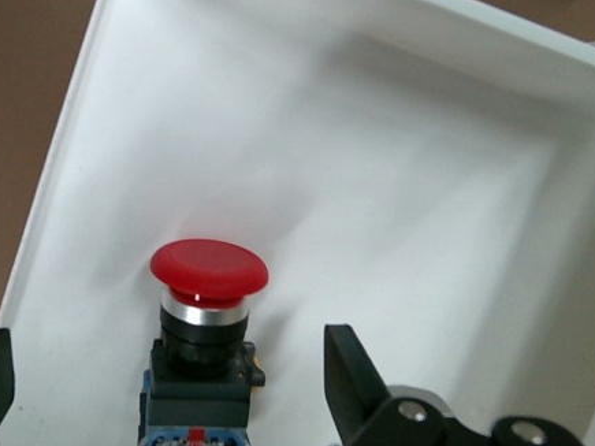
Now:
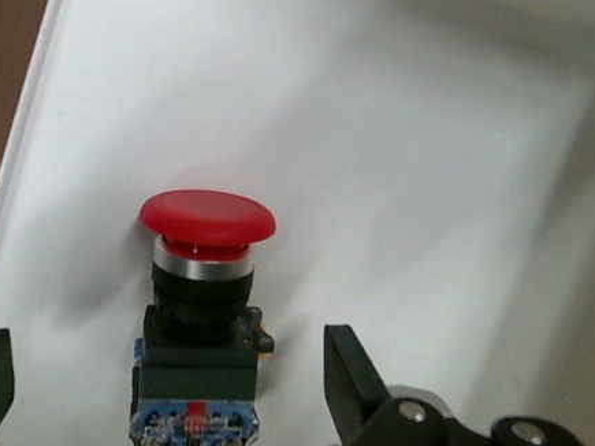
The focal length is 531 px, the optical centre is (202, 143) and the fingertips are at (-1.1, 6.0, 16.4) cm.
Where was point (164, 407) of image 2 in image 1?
[169, 432]
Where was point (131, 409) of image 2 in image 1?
[140, 434]
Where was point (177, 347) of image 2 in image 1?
[181, 381]
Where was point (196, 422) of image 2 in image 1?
[196, 445]
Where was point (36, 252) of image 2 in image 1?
[57, 290]
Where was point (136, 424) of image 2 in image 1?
out of view
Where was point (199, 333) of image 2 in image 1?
[199, 369]
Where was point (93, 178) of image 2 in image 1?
[109, 227]
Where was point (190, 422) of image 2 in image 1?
[191, 445]
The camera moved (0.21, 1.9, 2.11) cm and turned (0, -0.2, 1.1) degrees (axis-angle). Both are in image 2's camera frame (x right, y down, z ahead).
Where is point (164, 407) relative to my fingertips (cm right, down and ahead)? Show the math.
In image 1: (169, 432)
Lens distortion: small
Without the rotation = (169, 432) rotated by (0, 0.2, -1.1) degrees = (176, 433)
Disparity in y = 433 - 407 = 26 px
Pixels from centre = 433 - 143 = 290 px
Depth = (focal length * move down - pixels from centre * move ahead) / disparity = (531 * 1.9 - 290 * 2.11) / 26 = (1008.9 - 611.9) / 26 = 397 / 26 = 15.3 cm
Right of the camera = (x - centre x) * depth / focal length = (164 - 202) * 15.3 / 531 = -1.1 cm
Down from the camera = (y - centre y) * depth / focal length = (407 - 143) * 15.3 / 531 = 7.6 cm
Offset = (right, down, depth) - fingertips = (-1.1, 7.6, 15.3) - (-1.1, 6.0, 16.4) = (0.0, 1.6, -1.1) cm
Between the fingers? maybe
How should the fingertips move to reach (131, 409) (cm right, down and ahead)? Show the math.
In image 1: (140, 434)
Lens distortion: small
Without the rotation = (140, 434) rotated by (0, 0.2, -1.1) degrees = (147, 435)
Disparity in y = 435 - 409 = 26 px
Pixels from centre = 435 - 143 = 292 px
Depth = (focal length * move down - pixels from centre * move ahead) / disparity = (531 * 1.9 - 292 * 2.11) / 26 = (1008.9 - 616.12) / 26 = 392.78 / 26 = 15.1 cm
Right of the camera = (x - centre x) * depth / focal length = (131 - 202) * 15.1 / 531 = -2.0 cm
Down from the camera = (y - centre y) * depth / focal length = (409 - 143) * 15.1 / 531 = 7.6 cm
Offset = (right, down, depth) - fingertips = (-2.0, 7.6, 15.1) - (-1.1, 6.0, 16.4) = (-0.9, 1.6, -1.3) cm
Between the fingers? maybe
